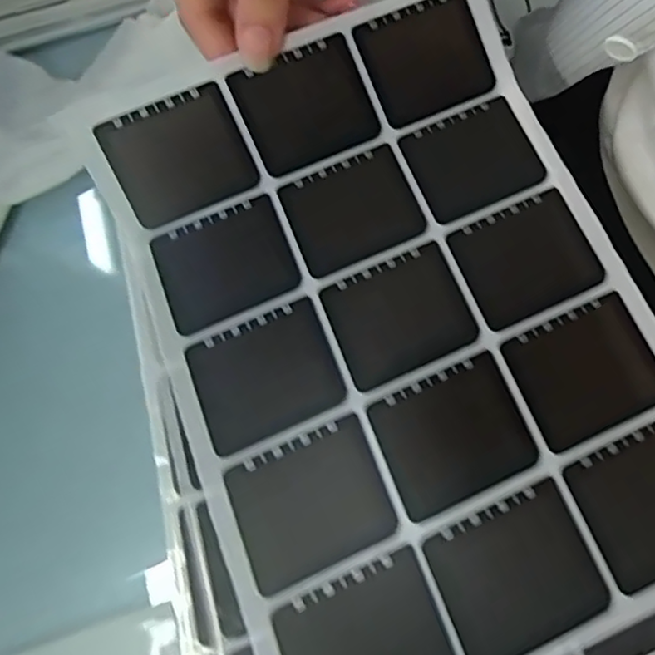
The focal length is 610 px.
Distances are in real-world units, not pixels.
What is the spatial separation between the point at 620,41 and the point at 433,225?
133 millimetres

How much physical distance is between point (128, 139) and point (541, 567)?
0.792 ft

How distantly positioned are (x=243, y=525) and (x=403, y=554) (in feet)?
0.202

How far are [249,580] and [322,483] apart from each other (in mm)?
42

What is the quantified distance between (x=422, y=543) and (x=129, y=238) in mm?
179

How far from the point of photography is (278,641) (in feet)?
0.780

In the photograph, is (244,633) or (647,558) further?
(244,633)

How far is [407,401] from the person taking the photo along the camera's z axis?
0.247 metres

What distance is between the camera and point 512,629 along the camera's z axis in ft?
0.723

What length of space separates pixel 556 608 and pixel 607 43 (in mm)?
252

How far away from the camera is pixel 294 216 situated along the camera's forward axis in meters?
0.275

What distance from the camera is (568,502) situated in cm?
22.6

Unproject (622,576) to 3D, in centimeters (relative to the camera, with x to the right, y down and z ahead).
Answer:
(10.7, 9.0, 21.5)

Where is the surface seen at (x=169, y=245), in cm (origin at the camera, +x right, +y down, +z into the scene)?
(-6.6, -3.7, 28.3)

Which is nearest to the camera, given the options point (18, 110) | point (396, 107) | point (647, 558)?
point (647, 558)

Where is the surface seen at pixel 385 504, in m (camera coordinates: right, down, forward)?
(0.024, 0.066, 0.241)

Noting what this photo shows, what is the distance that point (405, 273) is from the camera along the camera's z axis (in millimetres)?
260

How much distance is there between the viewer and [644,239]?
0.328 m

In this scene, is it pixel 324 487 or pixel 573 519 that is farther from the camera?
pixel 324 487

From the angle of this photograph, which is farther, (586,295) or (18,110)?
(18,110)

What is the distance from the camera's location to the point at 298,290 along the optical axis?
0.267 m

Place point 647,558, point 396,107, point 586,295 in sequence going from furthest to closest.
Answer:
point 396,107
point 586,295
point 647,558

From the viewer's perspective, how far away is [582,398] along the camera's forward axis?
0.232m
